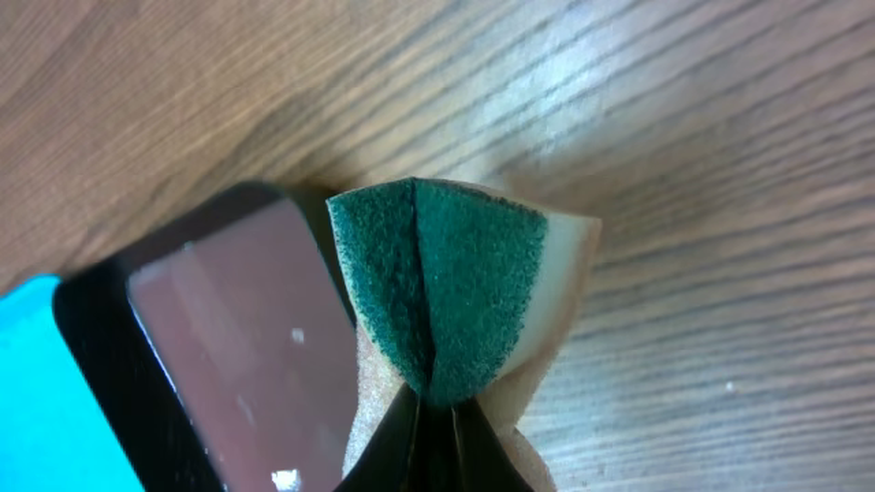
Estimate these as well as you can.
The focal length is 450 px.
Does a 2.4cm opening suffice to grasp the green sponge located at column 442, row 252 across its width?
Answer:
No
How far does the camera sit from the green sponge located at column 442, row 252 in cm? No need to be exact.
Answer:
Around 9cm.
